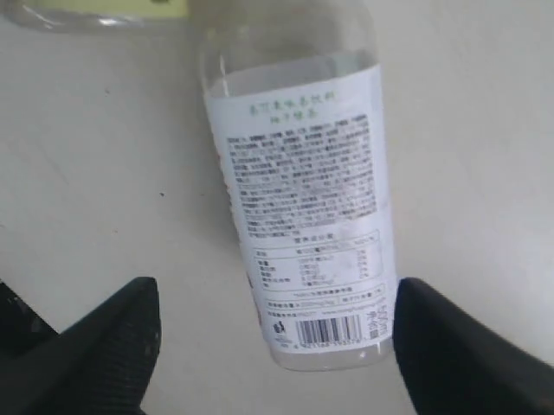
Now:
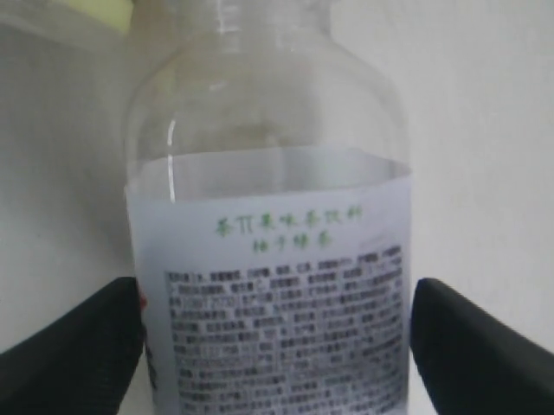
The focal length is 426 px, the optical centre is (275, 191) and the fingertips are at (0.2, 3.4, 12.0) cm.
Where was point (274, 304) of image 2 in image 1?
[286, 153]
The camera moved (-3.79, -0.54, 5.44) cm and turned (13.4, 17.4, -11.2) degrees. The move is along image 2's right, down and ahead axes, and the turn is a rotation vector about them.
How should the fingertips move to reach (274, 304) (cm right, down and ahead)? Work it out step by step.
Same point in image 1: (286, 153)
Lens distortion: small
With the camera's turn undone = (286, 153) rotated by (-13.4, -17.4, 11.2) degrees = (151, 244)
Parallax in x = 151 − 274 = -123 px
Pixels from centre = 151 − 275 = -124 px
Depth = (focal length × move right − pixels from centre × move ahead) ÷ parallax = (426 × (-3.79) − (-124) × 5.44) ÷ (-123) = (-1614.54 − (-674.56)) ÷ (-123) = -939.98 ÷ (-123) = 7.6 cm
Right of the camera = (x − centre x) × depth ÷ focal length = (274 − 275) × 7.6 ÷ 426 = 0.0 cm
Down from the camera = (y − centre y) × depth ÷ focal length = (304 − 191) × 7.6 ÷ 426 = 2.0 cm
Offset = (right, down, depth) − fingertips = (0.0, 2.0, 7.6) − (0.2, 3.4, 12.0) = (-0.2, -1.4, -4.4) cm
If I closed now, would that point be between the fingertips? no
